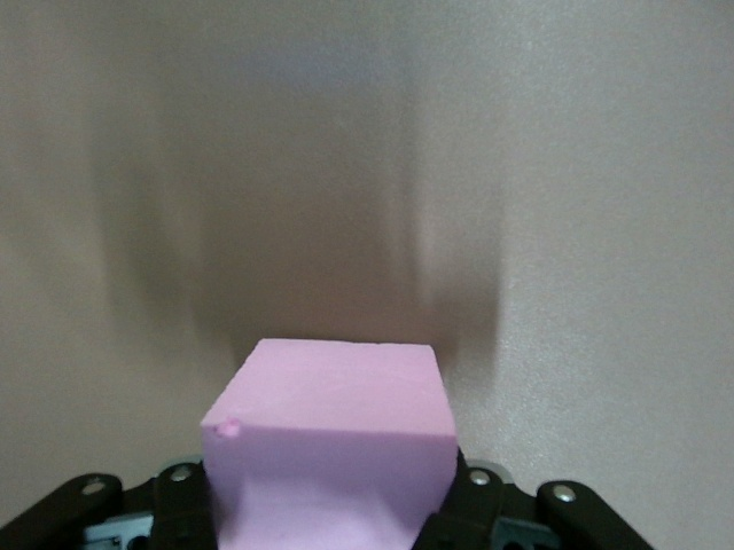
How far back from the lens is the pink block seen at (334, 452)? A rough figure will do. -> 11 cm.
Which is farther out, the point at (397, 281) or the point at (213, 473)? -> The point at (397, 281).
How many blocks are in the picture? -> There is one block.
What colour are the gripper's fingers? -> The gripper's fingers are mostly black.
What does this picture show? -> A robot gripper with two black fingers is holding a light pink block in front of a plain greyish surface with shadows on it.
